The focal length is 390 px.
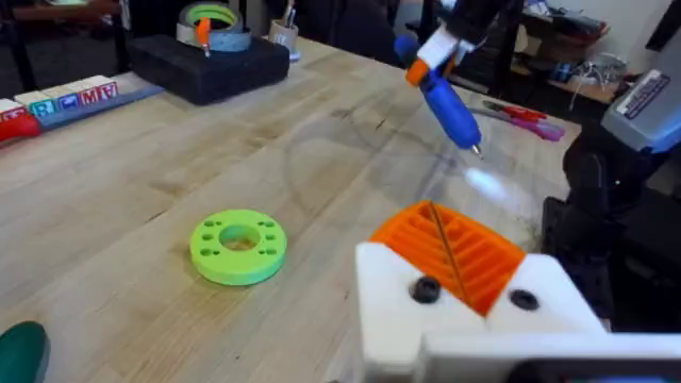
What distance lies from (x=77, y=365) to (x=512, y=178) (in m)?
0.58

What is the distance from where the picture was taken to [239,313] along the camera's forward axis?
0.32 meters

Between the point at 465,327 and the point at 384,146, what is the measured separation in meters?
0.53

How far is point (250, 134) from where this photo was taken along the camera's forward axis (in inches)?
22.39

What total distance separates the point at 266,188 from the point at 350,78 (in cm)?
45.9

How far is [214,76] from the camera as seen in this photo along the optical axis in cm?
60.3

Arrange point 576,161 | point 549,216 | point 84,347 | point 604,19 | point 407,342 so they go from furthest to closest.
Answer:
point 604,19
point 549,216
point 576,161
point 84,347
point 407,342

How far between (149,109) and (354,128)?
31.7cm

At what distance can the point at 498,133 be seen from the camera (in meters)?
0.73

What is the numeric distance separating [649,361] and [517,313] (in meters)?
0.03

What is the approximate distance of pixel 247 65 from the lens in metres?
0.65

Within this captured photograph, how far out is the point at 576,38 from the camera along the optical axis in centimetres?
173.4

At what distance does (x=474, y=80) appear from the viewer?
1.66 meters

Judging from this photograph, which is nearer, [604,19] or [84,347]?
[84,347]

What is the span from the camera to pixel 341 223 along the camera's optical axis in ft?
1.44

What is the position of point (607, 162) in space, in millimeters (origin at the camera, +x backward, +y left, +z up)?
(-373, -260, 32)

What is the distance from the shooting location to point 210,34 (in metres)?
0.63

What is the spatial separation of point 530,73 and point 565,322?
1.98 m

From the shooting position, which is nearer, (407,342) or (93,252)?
(407,342)

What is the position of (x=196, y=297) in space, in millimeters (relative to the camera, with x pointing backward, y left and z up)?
(-328, 119, -86)

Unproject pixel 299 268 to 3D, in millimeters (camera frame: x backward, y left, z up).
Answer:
(-375, 37, -71)

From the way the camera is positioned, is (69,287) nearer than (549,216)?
Yes

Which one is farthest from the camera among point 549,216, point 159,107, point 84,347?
point 159,107
